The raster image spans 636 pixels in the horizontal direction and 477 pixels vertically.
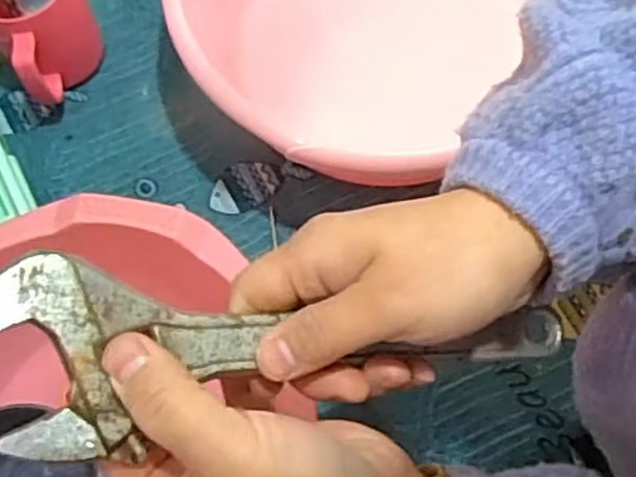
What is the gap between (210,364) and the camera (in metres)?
0.261

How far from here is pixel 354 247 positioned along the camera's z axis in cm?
25.4

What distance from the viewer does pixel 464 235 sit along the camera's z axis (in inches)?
9.90

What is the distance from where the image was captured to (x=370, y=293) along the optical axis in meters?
0.252

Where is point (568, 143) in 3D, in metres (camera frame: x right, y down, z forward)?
(0.085, -0.032, 0.252)

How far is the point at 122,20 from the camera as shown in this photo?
0.676 metres

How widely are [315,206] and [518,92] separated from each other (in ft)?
1.172

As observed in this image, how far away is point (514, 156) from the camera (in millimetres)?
257

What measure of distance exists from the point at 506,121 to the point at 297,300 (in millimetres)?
99

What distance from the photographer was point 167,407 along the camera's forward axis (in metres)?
0.227

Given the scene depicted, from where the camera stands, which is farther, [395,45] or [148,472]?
[395,45]

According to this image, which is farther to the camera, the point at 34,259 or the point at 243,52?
the point at 243,52

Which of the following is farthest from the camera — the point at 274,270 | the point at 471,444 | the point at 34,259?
the point at 471,444

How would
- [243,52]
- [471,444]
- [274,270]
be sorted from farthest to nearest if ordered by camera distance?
1. [243,52]
2. [471,444]
3. [274,270]

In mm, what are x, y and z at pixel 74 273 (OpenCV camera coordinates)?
(-79, 11, 241)

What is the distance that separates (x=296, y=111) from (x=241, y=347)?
402mm

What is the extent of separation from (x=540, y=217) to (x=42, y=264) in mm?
164

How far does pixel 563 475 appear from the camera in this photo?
24.9 cm

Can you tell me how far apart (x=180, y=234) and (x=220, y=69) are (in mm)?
198

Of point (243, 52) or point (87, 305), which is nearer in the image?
point (87, 305)

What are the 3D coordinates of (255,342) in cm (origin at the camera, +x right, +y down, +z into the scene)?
(-2.3, 3.8, 27.0)

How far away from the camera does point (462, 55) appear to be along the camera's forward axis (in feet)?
2.168

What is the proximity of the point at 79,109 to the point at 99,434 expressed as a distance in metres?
0.468
